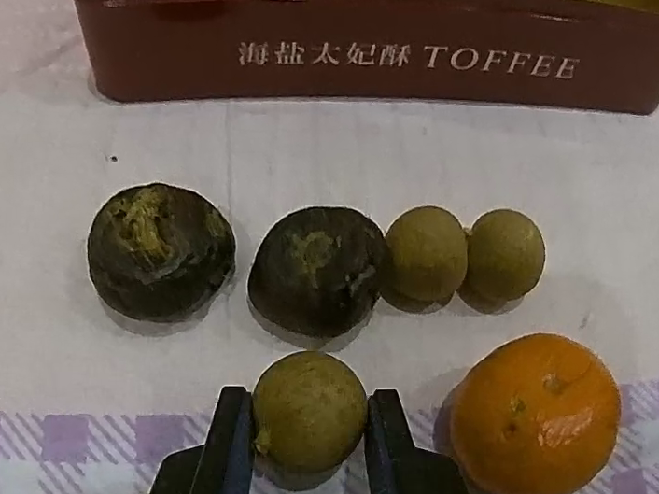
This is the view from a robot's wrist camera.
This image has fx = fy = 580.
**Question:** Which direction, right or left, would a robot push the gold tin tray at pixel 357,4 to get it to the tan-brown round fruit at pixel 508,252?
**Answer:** Right.

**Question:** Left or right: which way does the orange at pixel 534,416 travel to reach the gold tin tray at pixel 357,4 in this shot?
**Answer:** Left.

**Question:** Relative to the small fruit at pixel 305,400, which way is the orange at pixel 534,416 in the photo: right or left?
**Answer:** Right.

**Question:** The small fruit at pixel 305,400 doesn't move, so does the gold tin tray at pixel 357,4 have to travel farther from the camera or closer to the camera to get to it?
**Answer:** Closer.

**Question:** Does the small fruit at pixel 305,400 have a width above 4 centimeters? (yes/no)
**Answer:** No.

